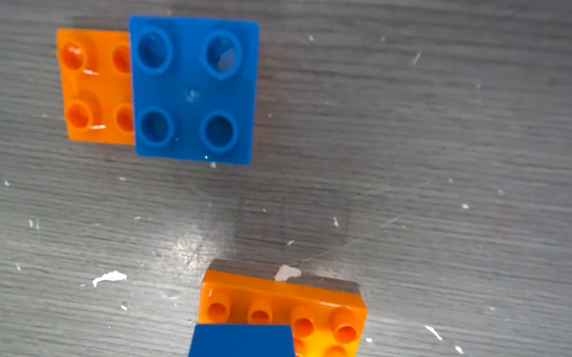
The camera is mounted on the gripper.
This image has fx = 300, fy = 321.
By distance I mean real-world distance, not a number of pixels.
Straight-line distance, the spot at (484, 218) to the spot at (282, 349)? Answer in a sentence.
Answer:
As the crow flies, the spot at (484, 218) to the spot at (282, 349) is 8.2 cm.
how far the spot at (205, 117) from the spot at (547, 274)
Answer in a sentence.
Answer:
The Euclidean distance from the spot at (205, 117) to the spot at (547, 274) measures 13.1 cm.
Find the distance between the spot at (282, 349) and the camera. Answer in a sentence.
Answer:
From where the picture was taken, the spot at (282, 349) is about 8.9 cm away.
